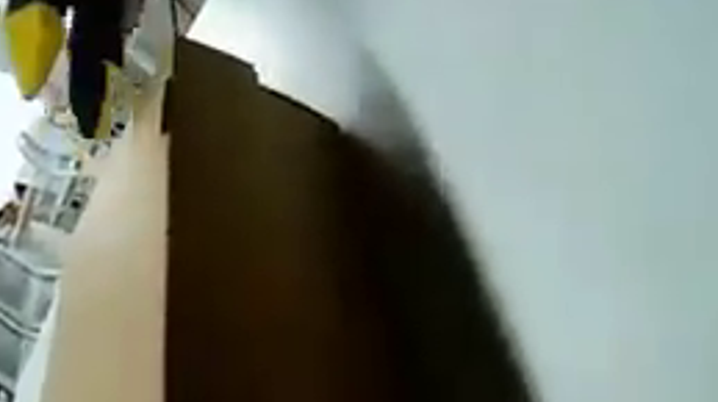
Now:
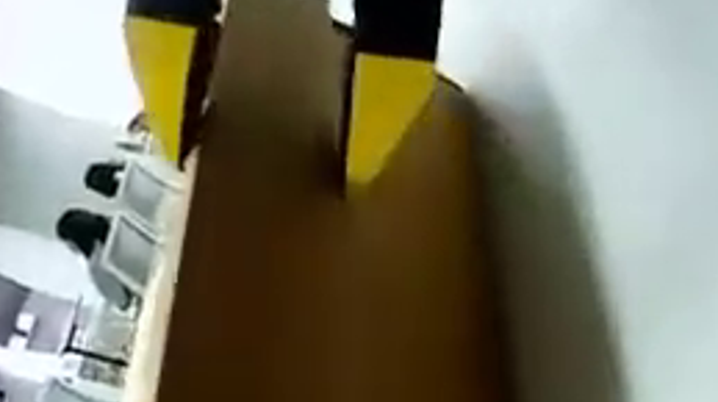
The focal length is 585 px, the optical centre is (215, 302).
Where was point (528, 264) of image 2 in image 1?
[405, 255]
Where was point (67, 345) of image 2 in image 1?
out of view
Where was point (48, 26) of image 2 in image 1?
out of view
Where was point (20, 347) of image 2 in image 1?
out of view
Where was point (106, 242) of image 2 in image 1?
out of view
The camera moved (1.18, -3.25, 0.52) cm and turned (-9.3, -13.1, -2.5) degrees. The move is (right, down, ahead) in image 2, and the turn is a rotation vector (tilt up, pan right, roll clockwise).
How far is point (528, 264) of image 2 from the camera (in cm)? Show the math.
Match in image 1: (405, 255)
Lens distortion: too large to triangulate
Depth by eye ≈ 17.5 cm
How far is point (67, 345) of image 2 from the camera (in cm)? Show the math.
Match in image 1: out of view, so can't triangulate
Depth by eye ≈ 356.9 cm
